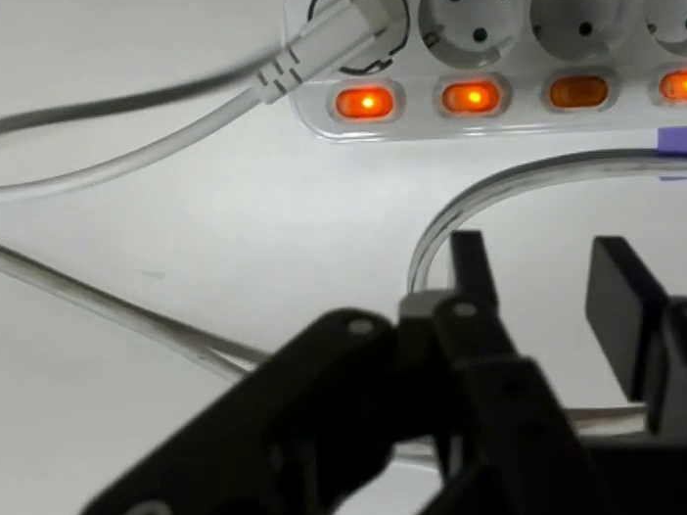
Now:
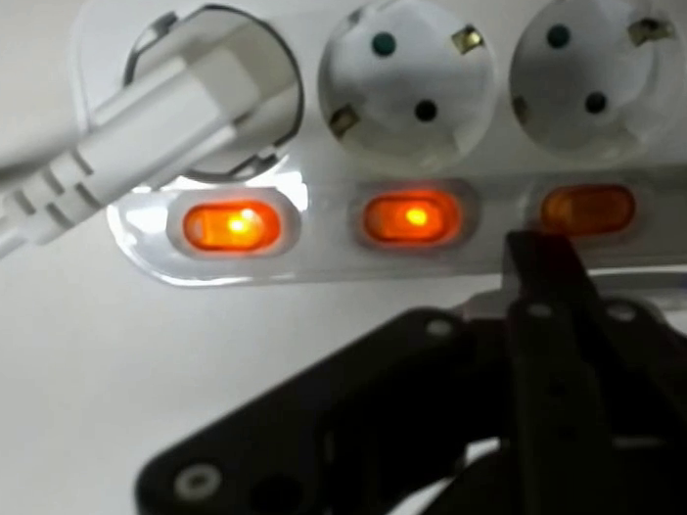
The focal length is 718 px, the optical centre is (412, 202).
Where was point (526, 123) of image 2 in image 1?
[541, 40]
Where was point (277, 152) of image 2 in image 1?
[392, 58]
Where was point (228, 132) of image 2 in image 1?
[372, 40]
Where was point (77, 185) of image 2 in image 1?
[290, 69]
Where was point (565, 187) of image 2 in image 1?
[564, 78]
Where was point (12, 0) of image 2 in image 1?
out of view
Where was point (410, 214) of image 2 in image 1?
[470, 95]
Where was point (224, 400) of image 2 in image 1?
[346, 235]
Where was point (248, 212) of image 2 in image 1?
[374, 94]
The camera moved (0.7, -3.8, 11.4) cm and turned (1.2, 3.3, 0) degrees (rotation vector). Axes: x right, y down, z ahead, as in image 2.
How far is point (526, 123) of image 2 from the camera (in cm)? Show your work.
Same point in image 1: (541, 40)
Lens distortion: small
Corrected for the turn = (541, 40) rotated by (-1.2, -3.3, 0) degrees = (498, 57)
Parallax in y = 57 − 123 = -66 px
Pixels from centre = 57 − 202 = -145 px
Depth = (focal length × move down − pixels from centre × move ahead) / parallax = (718 × (-3.8) − (-145) × 11.4) / (-66) = (-2728.4 − (-1653)) / (-66) = -1075.4 / (-66) = 16.3 cm
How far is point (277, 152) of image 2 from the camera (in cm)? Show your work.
Same point in image 1: (392, 58)
Lens distortion: small
Corrected for the turn = (392, 58) rotated by (-1.2, -3.3, 0) degrees = (351, 73)
Parallax in y = 73 − 152 = -79 px
Pixels from centre = 73 − 202 = -129 px
Depth = (focal length × move down − pixels from centre × move ahead) / parallax = (718 × (-3.8) − (-129) × 11.4) / (-79) = (-2728.4 − (-1470.6)) / (-79) = -1257.8 / (-79) = 15.9 cm
